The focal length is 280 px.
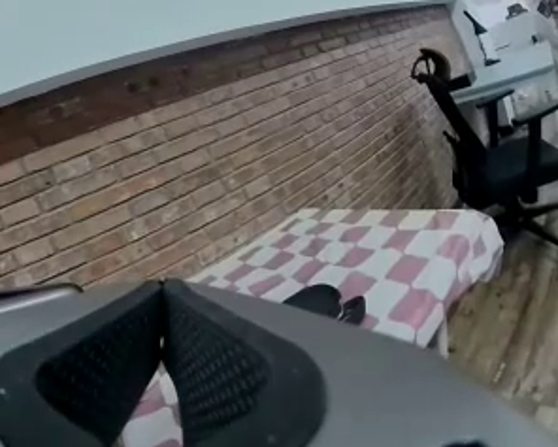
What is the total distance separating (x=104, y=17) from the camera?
20.22 inches

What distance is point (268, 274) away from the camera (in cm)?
77.1

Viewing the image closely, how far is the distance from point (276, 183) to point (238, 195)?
0.162m

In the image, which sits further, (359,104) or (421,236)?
(359,104)

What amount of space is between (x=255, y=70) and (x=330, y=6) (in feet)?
1.589

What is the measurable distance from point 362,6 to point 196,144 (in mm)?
1110

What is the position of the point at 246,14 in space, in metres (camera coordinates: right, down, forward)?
(-0.065, -0.678, 0.785)

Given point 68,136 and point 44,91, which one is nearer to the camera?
point 44,91

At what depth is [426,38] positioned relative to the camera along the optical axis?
75.89 inches

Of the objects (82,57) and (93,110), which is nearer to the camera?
(82,57)

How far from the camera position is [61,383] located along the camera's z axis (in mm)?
52

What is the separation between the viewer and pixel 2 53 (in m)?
0.370

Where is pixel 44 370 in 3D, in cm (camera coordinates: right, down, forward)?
(-4.5, 3.5, 4.6)

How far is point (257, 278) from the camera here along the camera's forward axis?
0.771 meters

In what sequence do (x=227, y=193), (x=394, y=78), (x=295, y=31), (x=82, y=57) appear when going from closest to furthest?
(x=82, y=57) → (x=227, y=193) → (x=295, y=31) → (x=394, y=78)

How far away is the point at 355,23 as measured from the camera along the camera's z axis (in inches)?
53.82

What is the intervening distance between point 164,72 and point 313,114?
0.640 meters

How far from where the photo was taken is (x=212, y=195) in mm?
899

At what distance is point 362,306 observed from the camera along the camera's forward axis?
0.528 meters

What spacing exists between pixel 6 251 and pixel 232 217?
69.3cm

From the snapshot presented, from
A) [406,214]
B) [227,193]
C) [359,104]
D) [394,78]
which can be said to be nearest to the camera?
[406,214]

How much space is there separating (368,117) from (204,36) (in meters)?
0.943

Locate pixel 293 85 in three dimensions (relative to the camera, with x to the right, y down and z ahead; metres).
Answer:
(0.082, -0.539, 1.089)
